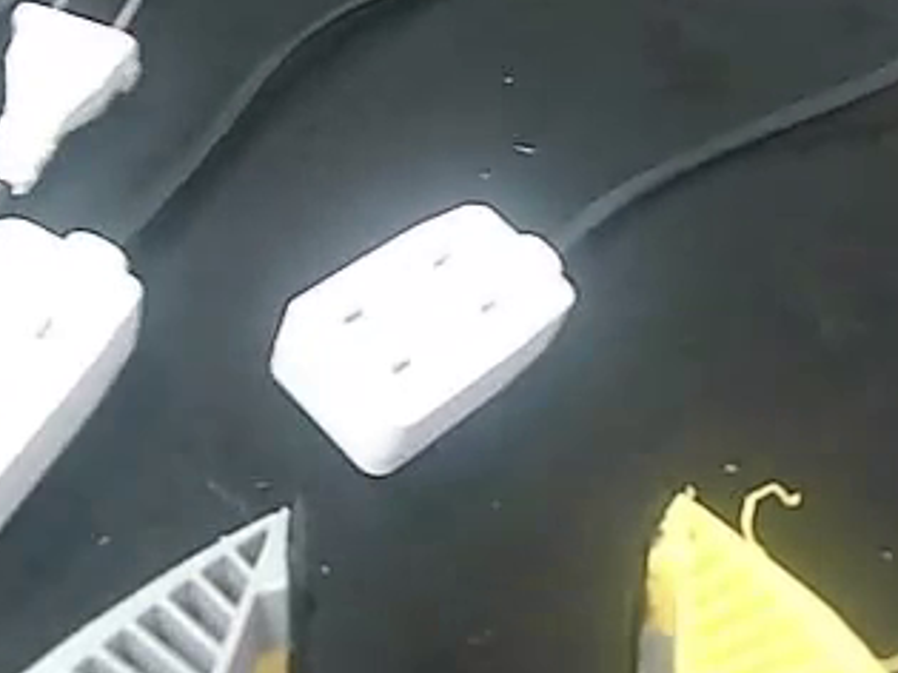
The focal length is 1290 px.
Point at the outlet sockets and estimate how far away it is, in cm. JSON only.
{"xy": [423, 337], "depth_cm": 21.6}
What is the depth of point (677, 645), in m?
0.101
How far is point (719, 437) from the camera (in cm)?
24.5
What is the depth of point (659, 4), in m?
0.316
